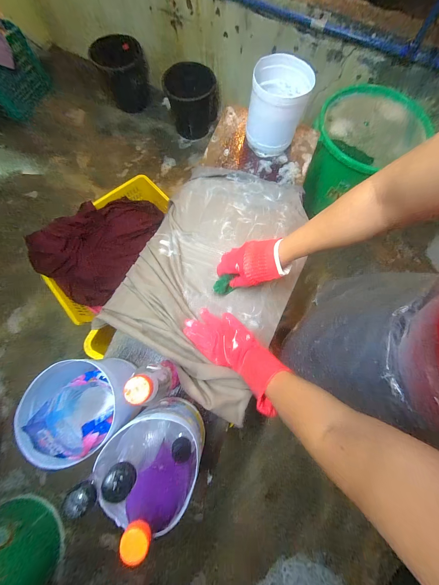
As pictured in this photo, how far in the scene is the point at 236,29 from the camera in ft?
3.696

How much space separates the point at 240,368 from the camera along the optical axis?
1.537 ft

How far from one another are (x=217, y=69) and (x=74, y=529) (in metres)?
2.428

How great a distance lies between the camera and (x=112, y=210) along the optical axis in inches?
41.00

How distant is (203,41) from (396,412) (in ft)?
5.973

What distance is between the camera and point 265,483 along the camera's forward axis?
1110 millimetres

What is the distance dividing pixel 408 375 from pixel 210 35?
68.69 inches

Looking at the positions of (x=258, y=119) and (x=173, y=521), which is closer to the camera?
(x=173, y=521)

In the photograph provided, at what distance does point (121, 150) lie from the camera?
1.473m

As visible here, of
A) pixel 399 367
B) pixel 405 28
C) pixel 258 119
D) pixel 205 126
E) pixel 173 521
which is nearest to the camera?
pixel 173 521

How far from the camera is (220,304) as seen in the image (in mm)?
577

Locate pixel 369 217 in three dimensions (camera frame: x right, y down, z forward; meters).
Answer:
(0.230, -0.114, 0.340)

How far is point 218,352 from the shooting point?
1.645ft

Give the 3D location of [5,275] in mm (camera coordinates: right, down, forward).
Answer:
(-1188, -95, 1233)

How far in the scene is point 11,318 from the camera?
116.0 centimetres

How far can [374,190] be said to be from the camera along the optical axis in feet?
1.042

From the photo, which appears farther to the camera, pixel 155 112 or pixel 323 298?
pixel 155 112

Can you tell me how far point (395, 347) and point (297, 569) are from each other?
1179mm

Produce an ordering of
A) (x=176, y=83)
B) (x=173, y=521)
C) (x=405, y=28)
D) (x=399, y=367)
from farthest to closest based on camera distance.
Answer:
(x=176, y=83)
(x=405, y=28)
(x=399, y=367)
(x=173, y=521)

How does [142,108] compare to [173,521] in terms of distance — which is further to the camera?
[142,108]

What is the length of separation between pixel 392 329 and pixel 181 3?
5.827 feet

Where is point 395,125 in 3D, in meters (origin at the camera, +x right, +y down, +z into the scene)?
(0.738, -0.699, 0.932)

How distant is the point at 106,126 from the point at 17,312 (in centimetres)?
134.2
